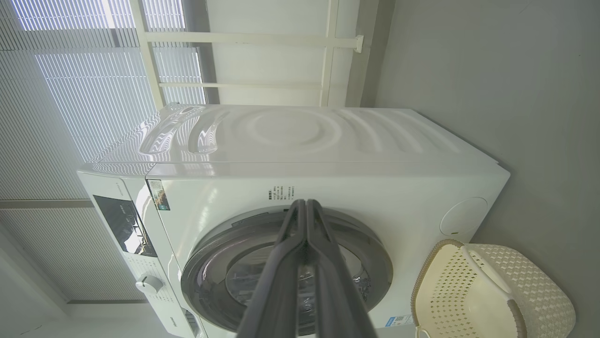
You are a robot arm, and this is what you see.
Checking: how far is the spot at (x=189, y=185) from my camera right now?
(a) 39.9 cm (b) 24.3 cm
(a)
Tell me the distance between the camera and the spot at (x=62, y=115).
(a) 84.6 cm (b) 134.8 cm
(b)
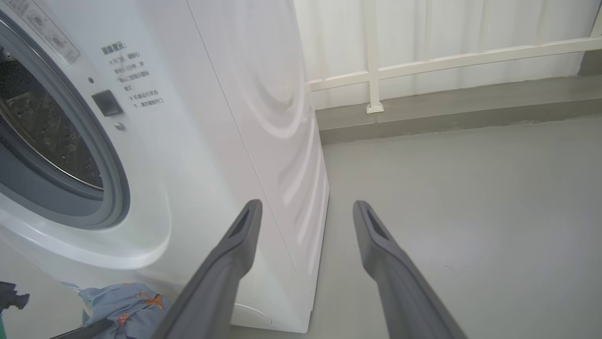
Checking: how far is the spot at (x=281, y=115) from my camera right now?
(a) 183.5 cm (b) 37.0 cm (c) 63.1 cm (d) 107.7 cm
(b)
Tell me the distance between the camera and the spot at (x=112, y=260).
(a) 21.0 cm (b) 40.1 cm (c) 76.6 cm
(b)
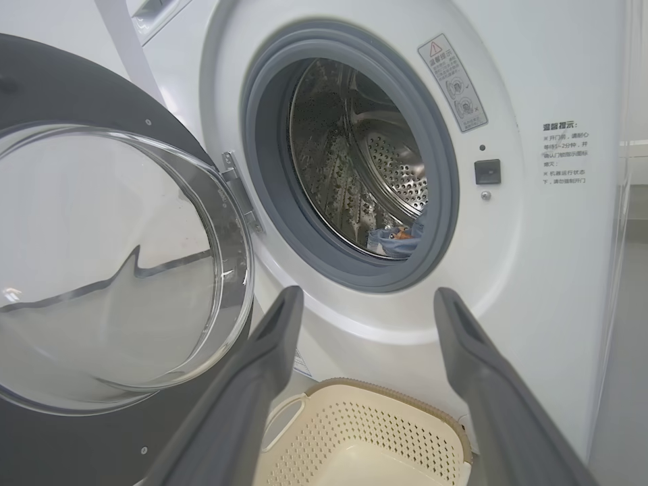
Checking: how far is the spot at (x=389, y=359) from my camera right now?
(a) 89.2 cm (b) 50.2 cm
(b)
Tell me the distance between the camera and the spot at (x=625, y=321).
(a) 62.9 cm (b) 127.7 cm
(a)
